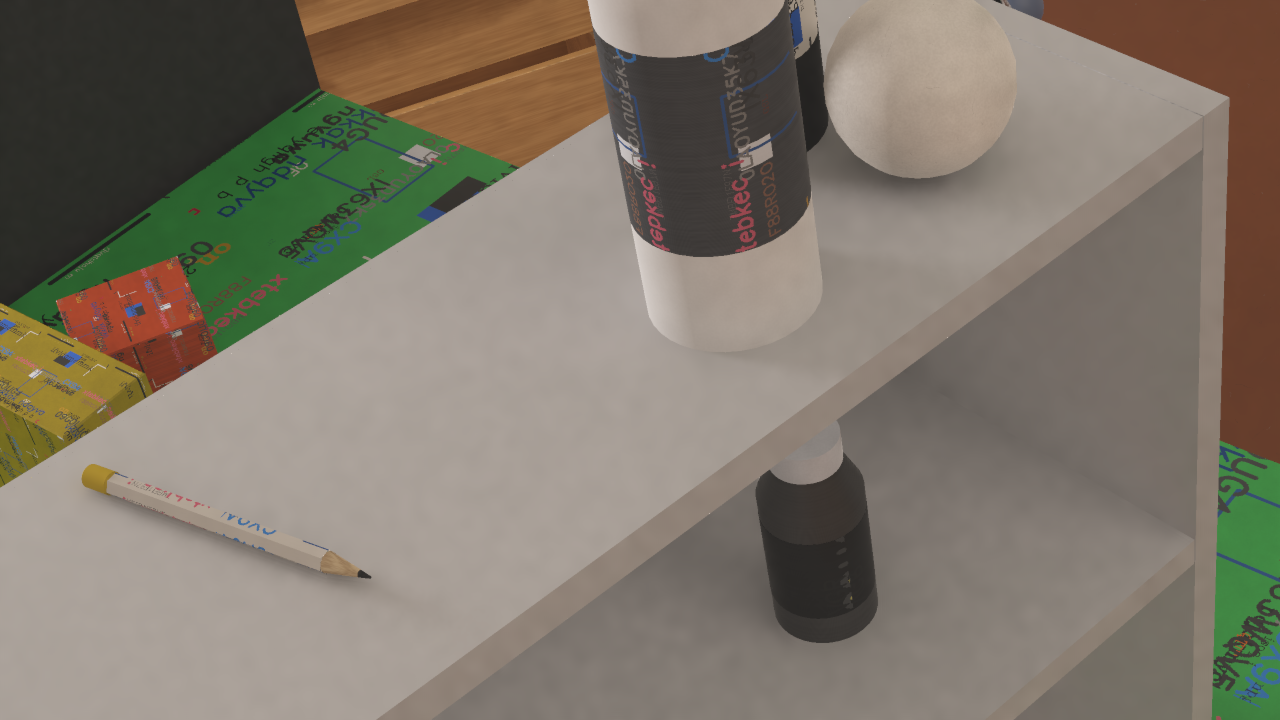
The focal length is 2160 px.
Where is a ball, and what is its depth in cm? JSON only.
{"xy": [920, 85], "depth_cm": 72.0}
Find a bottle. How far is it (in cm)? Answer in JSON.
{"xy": [818, 541], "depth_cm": 85.5}
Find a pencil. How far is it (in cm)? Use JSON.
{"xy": [218, 522], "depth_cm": 67.4}
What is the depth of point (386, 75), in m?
2.616
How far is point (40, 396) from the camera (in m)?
1.040
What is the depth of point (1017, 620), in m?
0.887
